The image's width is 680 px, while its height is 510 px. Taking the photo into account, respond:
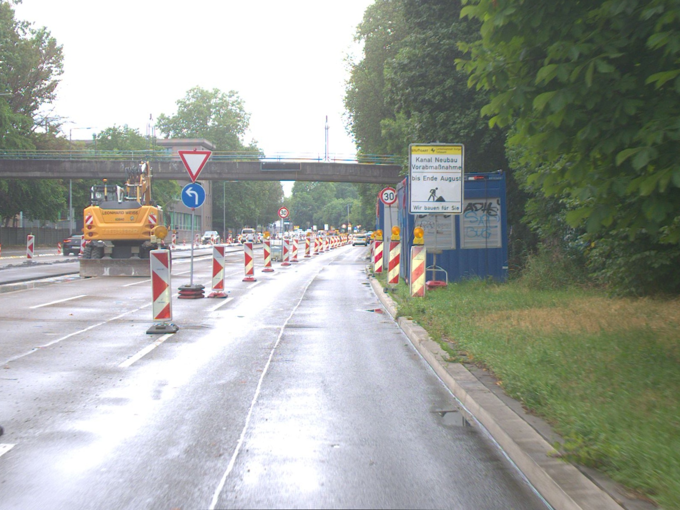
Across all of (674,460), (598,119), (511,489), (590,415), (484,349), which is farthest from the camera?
(484,349)

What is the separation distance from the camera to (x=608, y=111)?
428 inches

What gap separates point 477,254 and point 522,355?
20.6 metres

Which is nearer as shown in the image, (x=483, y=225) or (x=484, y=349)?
(x=484, y=349)

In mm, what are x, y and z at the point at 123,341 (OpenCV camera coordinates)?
(-3094, 1221, 20712)

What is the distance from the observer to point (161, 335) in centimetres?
2171

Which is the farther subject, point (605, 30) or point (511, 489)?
point (605, 30)

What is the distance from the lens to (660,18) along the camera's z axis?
10055 millimetres

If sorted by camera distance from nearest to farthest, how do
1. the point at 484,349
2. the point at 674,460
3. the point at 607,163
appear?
the point at 674,460
the point at 607,163
the point at 484,349

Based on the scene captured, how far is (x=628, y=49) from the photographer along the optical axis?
429 inches

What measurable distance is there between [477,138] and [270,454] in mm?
31435

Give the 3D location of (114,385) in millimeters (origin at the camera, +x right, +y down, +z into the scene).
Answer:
(-2295, 1315, 14780)

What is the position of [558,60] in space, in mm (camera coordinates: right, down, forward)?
(1862, -1650, 12435)

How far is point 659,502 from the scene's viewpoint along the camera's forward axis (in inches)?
305

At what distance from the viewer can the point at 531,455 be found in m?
9.57

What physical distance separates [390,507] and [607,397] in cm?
353

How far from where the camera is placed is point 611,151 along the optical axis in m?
12.4

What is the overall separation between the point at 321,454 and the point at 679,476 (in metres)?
3.34

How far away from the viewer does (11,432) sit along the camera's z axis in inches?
430

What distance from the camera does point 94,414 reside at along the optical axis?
12.6m

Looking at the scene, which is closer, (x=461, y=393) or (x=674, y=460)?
(x=674, y=460)

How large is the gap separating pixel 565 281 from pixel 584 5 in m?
20.2

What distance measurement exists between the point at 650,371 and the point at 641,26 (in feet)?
10.7
